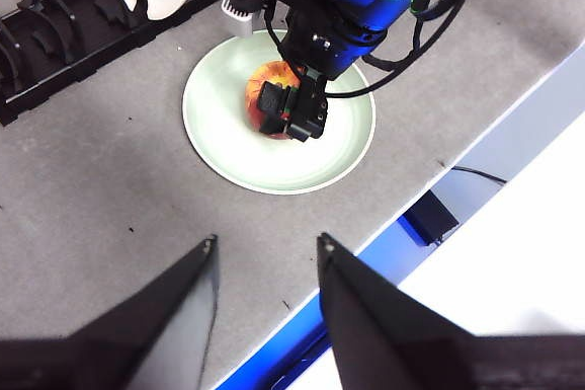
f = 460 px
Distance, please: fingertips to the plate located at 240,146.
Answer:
The fingertips are 35 centimetres from the plate located at 240,146.
